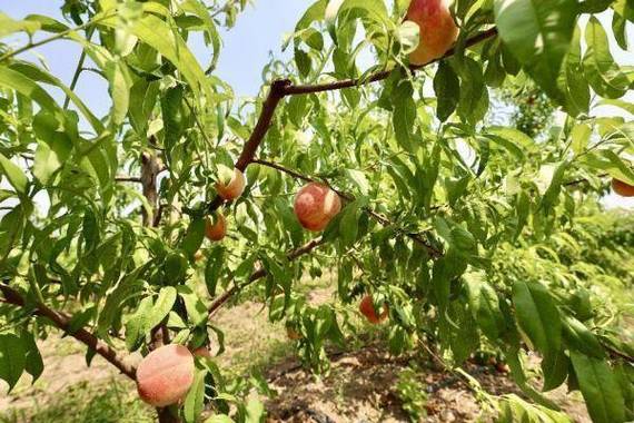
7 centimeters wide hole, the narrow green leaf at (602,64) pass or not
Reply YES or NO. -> YES
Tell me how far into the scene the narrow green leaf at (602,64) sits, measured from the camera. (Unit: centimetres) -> 57.7 centimeters
